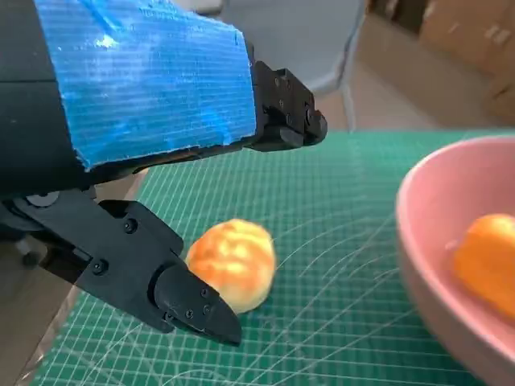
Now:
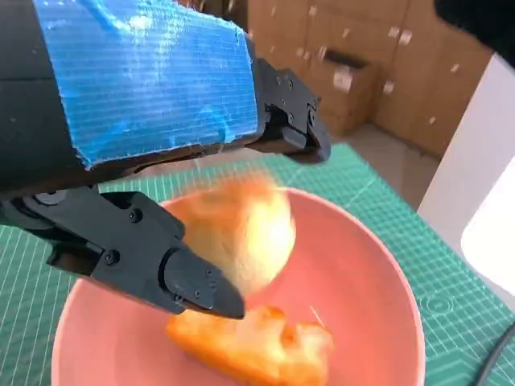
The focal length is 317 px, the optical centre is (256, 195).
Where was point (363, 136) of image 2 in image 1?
out of view
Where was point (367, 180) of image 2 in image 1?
out of view
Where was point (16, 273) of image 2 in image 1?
[266, 187]
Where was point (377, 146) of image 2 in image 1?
out of view
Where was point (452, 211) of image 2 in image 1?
out of view
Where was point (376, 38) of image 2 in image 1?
out of view
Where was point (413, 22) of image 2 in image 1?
out of view
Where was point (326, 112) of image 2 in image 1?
[513, 99]
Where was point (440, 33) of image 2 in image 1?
out of view
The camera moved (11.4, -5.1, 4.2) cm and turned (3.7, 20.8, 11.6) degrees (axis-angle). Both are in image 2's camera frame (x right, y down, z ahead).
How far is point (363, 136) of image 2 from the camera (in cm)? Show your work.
Same point in image 1: out of view, so can't triangulate
Estimated depth ≈ 181.1 cm
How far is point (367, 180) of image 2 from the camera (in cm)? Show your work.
Same point in image 1: out of view, so can't triangulate
Estimated depth ≈ 41.7 cm
